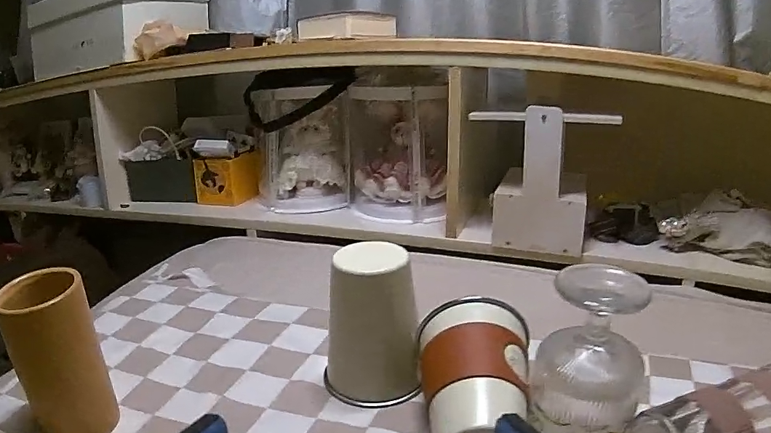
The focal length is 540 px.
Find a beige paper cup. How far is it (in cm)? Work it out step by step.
Location: (372, 369)
Edge pixels: (366, 242), (373, 407)
Size in the image = √((373 - 366)² + (407 - 242)²) = 165 px
Real size ≈ 12.5 cm
Depth = focal length · real size / size in the image = 540 · 12.5 / 165 = 40.9 cm
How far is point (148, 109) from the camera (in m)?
1.071
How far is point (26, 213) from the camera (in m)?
1.134
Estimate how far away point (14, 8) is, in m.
1.852
